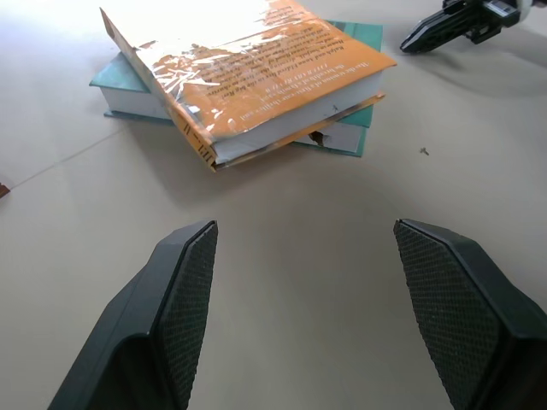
<question>What distance separates point (443, 271) from the camera? Roughly is fine.</question>
<answer>8 centimeters</answer>
<question>How far into the scene is point (436, 84), counting from the camera? Roughly is fine.</question>
<answer>33 centimeters</answer>
<question>I'd like the distance from the camera to point (345, 94). Roughly is fine.</question>
<answer>25 centimeters</answer>
<question>Which of these is closer to the viewer: point (49, 110) or point (385, 164)?</question>
<answer>point (385, 164)</answer>
